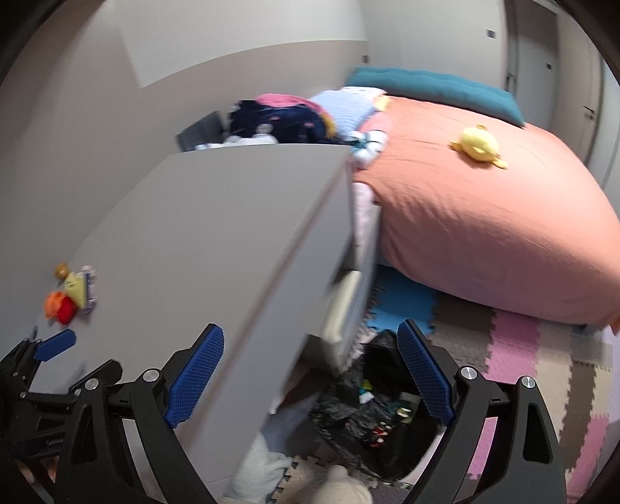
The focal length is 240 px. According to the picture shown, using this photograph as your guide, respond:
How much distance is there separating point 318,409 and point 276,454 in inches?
11.63

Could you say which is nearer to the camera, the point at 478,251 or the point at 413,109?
the point at 478,251

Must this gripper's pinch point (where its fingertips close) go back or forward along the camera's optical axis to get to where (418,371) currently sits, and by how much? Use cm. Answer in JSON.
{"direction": "back", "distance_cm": 4.4}

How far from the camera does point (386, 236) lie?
784mm

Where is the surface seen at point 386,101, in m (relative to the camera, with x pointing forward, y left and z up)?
(1.216, -0.490, 1.016)

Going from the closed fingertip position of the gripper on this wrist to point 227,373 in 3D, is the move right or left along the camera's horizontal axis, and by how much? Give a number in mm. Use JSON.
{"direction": "left", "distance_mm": 68}

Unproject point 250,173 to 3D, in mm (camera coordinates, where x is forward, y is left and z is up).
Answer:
(335, 89, 131)

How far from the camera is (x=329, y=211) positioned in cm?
30.9

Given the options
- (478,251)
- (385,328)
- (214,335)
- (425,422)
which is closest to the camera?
(214,335)

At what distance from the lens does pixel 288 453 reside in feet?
2.080

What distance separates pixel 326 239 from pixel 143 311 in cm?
24.8

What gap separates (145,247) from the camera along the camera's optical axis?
0.905 ft

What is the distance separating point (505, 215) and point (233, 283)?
2.641 feet

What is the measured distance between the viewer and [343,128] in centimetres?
72.5

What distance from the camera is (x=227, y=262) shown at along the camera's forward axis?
0.229 meters

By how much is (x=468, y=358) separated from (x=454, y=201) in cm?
60.0

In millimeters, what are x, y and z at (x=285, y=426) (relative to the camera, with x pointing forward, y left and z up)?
(708, 91, -598)

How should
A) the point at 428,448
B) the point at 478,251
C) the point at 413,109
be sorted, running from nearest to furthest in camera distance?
the point at 428,448 → the point at 478,251 → the point at 413,109

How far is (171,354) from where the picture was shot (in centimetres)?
17.4

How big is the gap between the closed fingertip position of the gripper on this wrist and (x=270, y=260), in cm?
10.5

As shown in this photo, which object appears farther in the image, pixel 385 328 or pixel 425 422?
pixel 385 328

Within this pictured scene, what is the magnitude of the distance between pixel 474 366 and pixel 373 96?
4.834ft

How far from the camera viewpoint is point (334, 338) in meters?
0.486

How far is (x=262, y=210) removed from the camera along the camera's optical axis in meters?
0.270

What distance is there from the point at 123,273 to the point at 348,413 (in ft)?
2.007

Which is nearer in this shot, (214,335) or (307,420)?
(214,335)

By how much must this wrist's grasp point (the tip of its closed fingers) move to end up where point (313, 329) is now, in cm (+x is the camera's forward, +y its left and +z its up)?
(37.5, -0.7, -11.3)
